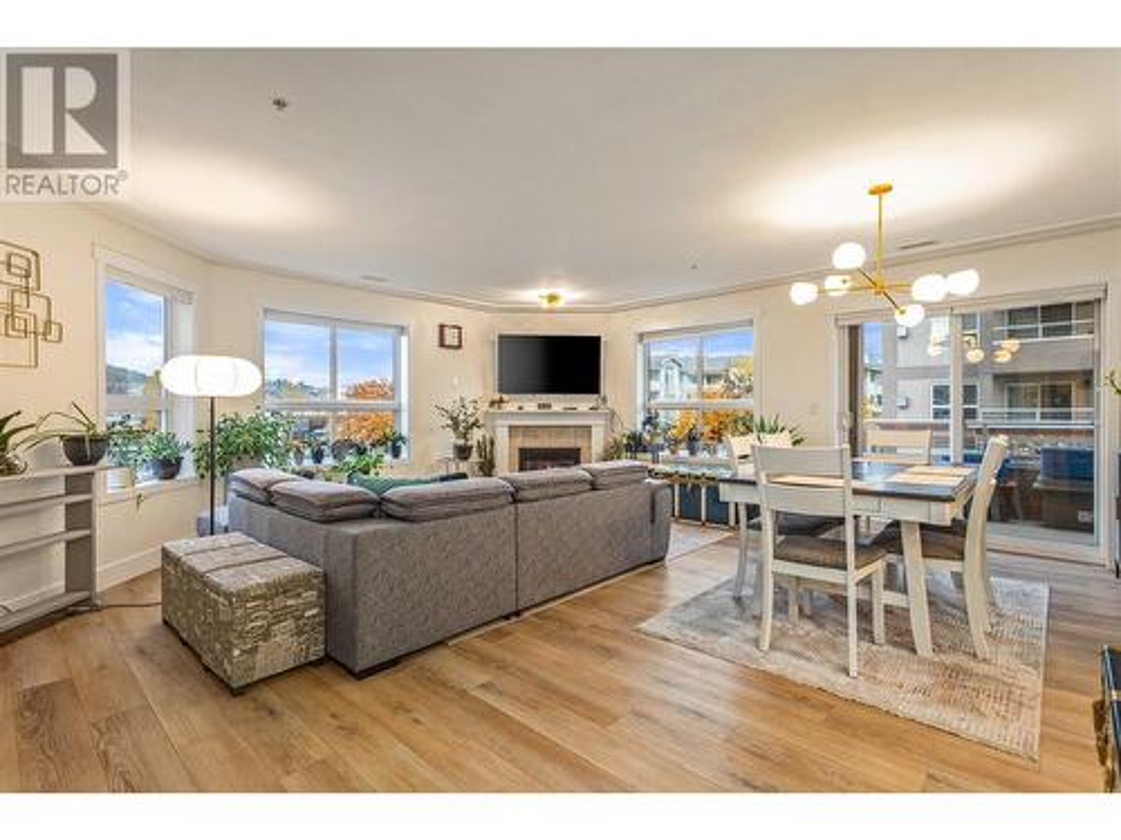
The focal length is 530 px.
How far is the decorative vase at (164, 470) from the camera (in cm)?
407.8
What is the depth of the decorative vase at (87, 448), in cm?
303.5
